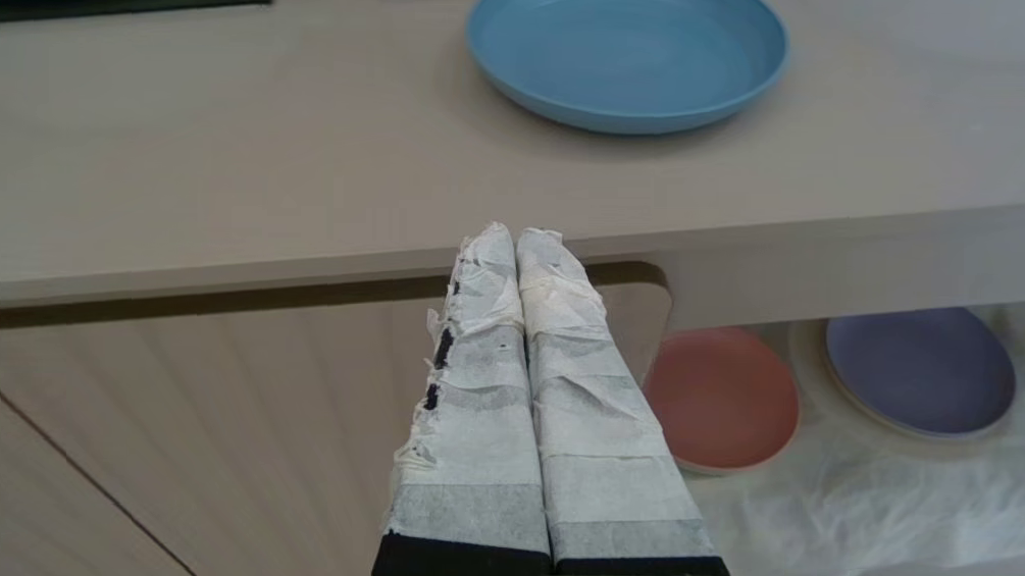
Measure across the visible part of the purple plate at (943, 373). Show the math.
Physical size ≈ 18.8 cm
Edge pixels: (842, 382), (1013, 367)
Size in the image = sqrt((1013 - 842)^2 + (382 - 367)^2) = 172 px
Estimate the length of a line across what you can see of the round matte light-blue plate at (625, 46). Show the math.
Physical size ≈ 19.3 cm
Edge pixels: (469, 46), (787, 46)
Size in the image = 787 - 469 = 318 px
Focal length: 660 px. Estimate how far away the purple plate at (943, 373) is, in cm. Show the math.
Depth = focal length * physical size / size in the image = 660 * 18.8 / 172 = 72.1 cm
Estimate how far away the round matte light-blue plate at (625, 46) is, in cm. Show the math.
Depth = focal length * physical size / size in the image = 660 * 19.3 / 318 = 40.1 cm
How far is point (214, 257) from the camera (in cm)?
33.8
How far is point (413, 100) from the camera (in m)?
0.417
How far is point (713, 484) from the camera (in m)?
0.680
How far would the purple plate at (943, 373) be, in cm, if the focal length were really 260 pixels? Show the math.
Depth = focal length * physical size / size in the image = 260 * 18.8 / 172 = 28.4 cm
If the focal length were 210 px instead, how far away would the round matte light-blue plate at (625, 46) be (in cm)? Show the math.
Depth = focal length * physical size / size in the image = 210 * 19.3 / 318 = 12.7 cm
